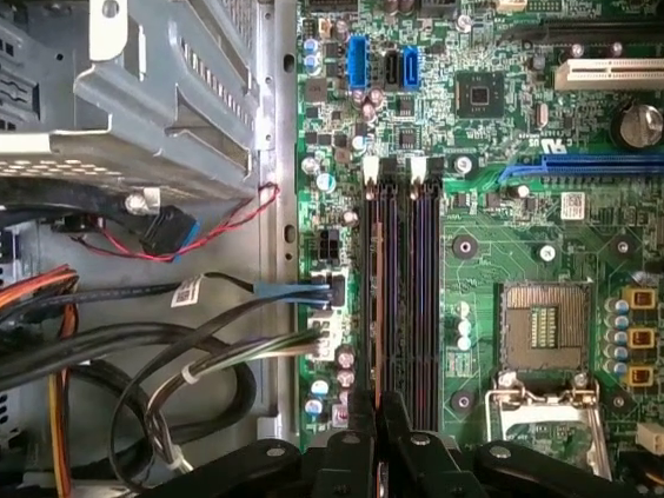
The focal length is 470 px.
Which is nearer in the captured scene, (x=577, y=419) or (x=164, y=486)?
(x=164, y=486)

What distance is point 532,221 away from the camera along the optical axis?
21.9cm

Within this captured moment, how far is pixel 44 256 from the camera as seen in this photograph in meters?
0.24

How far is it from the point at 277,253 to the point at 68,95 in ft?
0.44

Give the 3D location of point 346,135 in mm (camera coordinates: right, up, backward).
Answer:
(7, 53, -221)

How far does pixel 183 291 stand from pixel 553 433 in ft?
0.63

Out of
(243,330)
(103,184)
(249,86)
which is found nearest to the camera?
(103,184)

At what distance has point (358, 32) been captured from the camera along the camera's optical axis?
0.22 m

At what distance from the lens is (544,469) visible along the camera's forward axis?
95 mm

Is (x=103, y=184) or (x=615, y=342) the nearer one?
(x=103, y=184)

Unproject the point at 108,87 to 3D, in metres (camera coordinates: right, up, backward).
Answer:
(-0.042, 0.031, -0.090)

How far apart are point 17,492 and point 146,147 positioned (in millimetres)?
169

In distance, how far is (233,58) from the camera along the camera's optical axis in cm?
18.4

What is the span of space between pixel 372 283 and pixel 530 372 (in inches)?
3.48

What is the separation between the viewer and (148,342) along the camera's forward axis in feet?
0.64

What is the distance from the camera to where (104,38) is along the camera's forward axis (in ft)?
0.27

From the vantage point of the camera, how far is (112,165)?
12.6cm

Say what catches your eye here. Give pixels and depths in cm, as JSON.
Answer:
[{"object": "green motherboard", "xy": [519, 141], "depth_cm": 21.9}, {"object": "metal drive cage", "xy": [141, 83], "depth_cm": 10.0}, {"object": "ram", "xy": [378, 281], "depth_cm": 21.6}, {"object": "CPU socket", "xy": [549, 329], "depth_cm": 21.9}]
